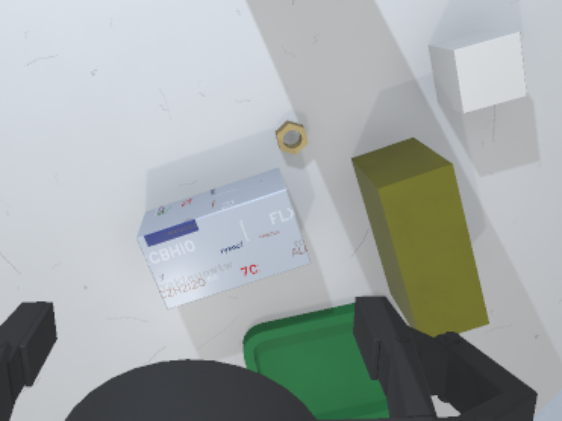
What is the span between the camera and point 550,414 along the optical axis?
806 mm

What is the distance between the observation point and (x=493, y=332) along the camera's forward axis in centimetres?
43.3

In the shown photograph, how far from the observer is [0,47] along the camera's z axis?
30.4cm

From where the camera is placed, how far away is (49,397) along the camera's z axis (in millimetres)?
408

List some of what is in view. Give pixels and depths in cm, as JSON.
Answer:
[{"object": "block", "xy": [421, 237], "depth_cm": 32.1}, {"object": "box", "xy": [221, 238], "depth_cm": 32.4}, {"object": "tray", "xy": [317, 364], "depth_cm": 42.1}, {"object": "cube", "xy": [479, 70], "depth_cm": 30.8}, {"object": "nut", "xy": [297, 144], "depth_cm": 34.7}]

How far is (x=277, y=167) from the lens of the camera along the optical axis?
358mm

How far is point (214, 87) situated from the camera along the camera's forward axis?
13.03 inches

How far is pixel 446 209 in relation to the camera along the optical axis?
315 mm

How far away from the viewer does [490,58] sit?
306mm
